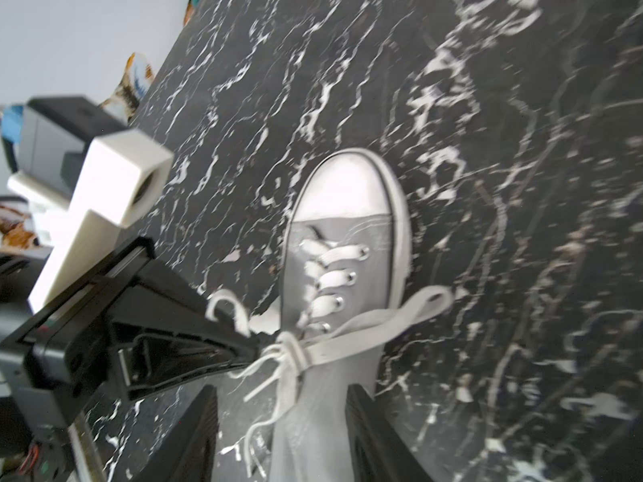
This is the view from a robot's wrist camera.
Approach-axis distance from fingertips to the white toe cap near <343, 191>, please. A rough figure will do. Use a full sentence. The forward offset of the white toe cap near <343, 191> from the gripper's fingertips along the gripper's axis is 5 inches.
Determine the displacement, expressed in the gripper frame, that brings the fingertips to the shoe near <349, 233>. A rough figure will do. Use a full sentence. Measured from the fingertips in the gripper frame, the shoe near <349, 233> lies 1 inch right, 1 inch up and 4 inches forward.
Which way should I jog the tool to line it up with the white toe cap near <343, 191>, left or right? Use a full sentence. In this image, the white toe cap near <343, 191> sits on the gripper's right.
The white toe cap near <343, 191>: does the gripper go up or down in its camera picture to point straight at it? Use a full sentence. In this camera frame, the fingers aim at the white toe cap near <343, 191> once they move up.
